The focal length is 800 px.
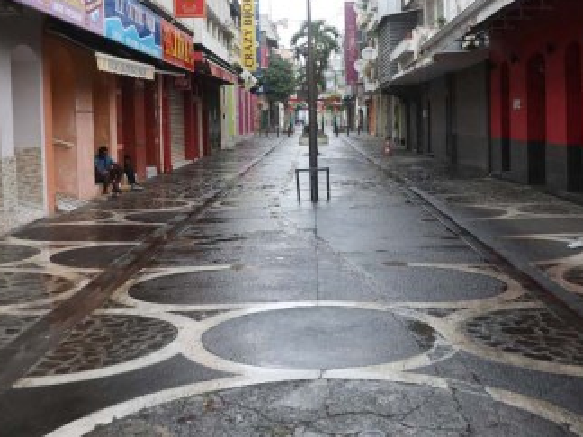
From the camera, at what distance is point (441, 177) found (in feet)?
72.1

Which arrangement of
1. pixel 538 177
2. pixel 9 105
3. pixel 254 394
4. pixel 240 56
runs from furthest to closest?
pixel 240 56, pixel 538 177, pixel 9 105, pixel 254 394

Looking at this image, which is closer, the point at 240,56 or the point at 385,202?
the point at 385,202

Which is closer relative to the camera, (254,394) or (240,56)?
(254,394)

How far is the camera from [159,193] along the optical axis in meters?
18.6

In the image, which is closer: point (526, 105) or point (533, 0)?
point (533, 0)

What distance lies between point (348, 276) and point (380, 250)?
5.84ft

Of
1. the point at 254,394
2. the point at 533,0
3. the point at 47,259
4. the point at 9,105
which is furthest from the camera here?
the point at 533,0

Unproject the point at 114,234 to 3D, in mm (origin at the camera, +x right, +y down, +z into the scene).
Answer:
(-2661, 235, 12193)

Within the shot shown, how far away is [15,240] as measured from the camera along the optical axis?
11.8 m

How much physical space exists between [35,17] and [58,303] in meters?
7.58

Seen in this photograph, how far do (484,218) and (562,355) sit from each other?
24.4ft

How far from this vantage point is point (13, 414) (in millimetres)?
4886

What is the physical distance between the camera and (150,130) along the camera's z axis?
24.0 meters

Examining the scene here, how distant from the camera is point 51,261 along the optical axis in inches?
394

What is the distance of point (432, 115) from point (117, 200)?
20146mm

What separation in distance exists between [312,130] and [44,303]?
30.7 ft

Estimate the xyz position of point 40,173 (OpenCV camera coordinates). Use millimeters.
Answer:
(-4335, -788, 14000)

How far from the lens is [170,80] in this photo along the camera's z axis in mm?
27058

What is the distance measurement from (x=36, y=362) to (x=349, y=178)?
1707cm

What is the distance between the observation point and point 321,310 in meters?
7.14

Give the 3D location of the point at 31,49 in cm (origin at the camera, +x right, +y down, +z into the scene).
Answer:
(-440, -287, 1359)

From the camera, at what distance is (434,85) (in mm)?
33024
